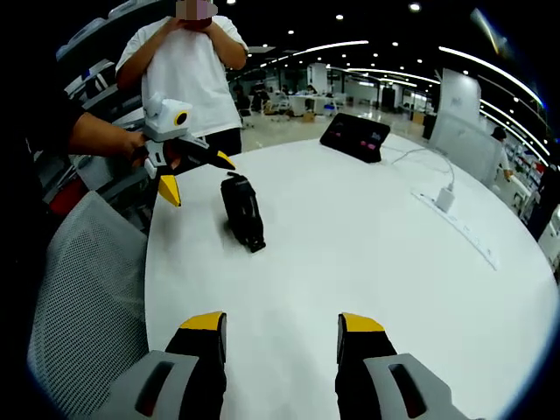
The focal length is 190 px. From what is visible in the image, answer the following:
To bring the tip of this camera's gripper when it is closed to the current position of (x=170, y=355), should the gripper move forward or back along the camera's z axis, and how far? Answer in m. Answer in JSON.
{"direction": "back", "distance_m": 0.074}

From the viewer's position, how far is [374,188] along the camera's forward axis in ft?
1.213

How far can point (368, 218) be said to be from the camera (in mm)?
301

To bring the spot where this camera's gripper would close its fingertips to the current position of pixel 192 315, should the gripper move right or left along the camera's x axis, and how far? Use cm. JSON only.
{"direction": "left", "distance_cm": 11.7}

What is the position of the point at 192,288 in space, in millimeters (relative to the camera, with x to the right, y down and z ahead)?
(-125, 92, 225)

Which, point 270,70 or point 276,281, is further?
point 270,70

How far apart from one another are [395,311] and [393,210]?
20.2 centimetres

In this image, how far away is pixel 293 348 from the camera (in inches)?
6.40

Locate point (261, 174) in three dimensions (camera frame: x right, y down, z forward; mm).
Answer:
(-52, -119, 452)

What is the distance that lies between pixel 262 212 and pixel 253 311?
185mm

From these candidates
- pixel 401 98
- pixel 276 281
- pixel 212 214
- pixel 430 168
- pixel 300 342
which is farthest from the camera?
pixel 401 98

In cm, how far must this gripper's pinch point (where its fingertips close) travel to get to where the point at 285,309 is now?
8.2

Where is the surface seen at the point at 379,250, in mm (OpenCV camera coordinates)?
(145, 42, 248)

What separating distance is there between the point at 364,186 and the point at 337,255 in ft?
0.668

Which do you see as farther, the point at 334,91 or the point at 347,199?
the point at 334,91

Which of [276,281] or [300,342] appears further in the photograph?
[276,281]

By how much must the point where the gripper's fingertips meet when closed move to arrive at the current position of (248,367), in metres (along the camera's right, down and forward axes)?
(-0.038, 0.090, 0.022)

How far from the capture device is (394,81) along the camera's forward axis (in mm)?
3441

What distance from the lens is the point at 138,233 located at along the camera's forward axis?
1.009 feet

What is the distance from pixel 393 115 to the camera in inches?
154.53

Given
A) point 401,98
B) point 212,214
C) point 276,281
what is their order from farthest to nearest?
1. point 401,98
2. point 212,214
3. point 276,281

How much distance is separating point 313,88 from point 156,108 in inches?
193.36

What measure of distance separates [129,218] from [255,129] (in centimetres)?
301.0

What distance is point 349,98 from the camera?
167.35 inches

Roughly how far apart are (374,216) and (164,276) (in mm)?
364

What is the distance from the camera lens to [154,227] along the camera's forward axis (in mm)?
335

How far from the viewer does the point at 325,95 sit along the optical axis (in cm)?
360.2
